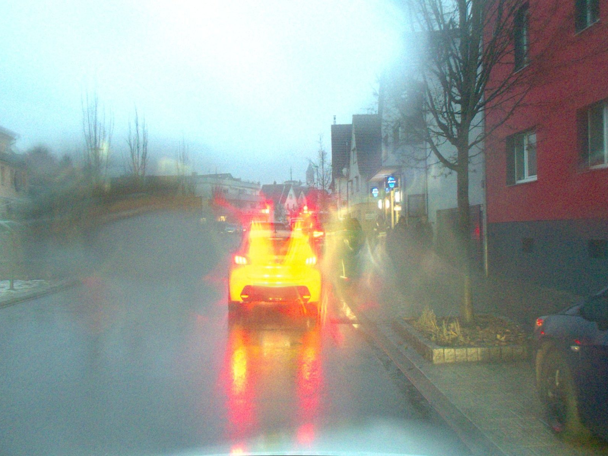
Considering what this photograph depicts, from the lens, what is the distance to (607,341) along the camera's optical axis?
381 cm

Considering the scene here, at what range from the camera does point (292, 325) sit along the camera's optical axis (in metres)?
10.3

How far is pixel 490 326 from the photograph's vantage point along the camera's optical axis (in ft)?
26.4

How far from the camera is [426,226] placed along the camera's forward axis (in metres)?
19.0

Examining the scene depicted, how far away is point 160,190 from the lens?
230 feet

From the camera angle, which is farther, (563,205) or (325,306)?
(563,205)

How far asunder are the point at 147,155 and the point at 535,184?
19.7 metres

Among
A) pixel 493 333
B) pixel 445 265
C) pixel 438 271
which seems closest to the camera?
pixel 493 333

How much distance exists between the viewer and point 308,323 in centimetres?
1041

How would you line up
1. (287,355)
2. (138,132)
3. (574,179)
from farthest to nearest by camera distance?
1. (138,132)
2. (574,179)
3. (287,355)

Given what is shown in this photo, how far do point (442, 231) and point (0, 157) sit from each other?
40073 mm

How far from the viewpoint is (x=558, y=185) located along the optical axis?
13092 mm

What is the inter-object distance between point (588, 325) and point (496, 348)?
2.88 m

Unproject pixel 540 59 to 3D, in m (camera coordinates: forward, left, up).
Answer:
(7.54, -2.88, 1.96)

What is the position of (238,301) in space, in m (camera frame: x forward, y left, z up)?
(10.41, 1.12, -1.18)

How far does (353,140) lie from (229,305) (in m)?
43.9

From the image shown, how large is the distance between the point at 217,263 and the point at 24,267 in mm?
7558

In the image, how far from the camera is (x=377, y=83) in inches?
335

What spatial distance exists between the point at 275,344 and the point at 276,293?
0.83 metres

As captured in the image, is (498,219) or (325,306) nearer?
(325,306)

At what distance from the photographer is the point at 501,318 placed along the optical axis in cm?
891

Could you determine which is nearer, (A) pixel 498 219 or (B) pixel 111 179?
(A) pixel 498 219

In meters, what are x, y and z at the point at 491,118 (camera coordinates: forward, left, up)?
(16.67, -5.04, 2.81)
